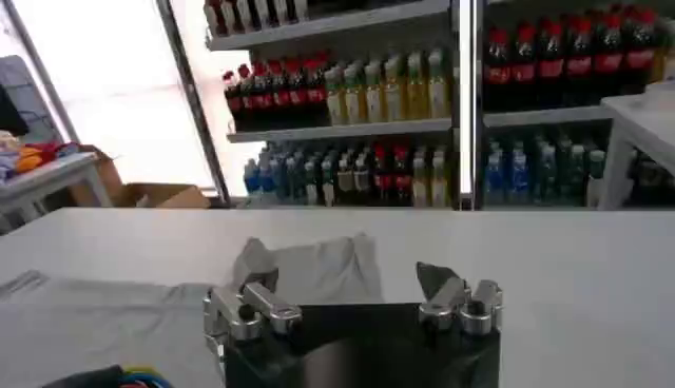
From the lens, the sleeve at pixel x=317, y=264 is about 1.4 feet away.
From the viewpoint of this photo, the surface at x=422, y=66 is 3.8 feet away.
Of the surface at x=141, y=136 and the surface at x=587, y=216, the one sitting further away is the surface at x=141, y=136.
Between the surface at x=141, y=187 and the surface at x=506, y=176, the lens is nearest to the surface at x=506, y=176.
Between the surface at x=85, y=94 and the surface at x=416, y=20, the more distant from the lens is the surface at x=85, y=94.
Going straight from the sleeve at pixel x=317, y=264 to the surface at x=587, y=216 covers 1.1 feet.
